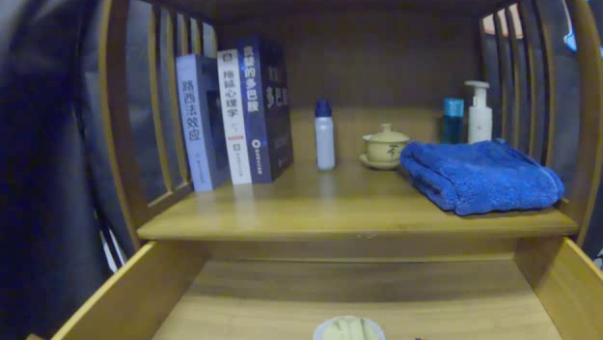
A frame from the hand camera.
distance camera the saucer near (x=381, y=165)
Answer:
0.509 m
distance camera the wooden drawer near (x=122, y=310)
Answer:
0.269 m
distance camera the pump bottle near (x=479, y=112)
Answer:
0.484 m
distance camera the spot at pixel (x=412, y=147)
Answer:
0.427 m
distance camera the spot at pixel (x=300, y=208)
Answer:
0.372 m
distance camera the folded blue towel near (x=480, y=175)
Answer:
0.303 m
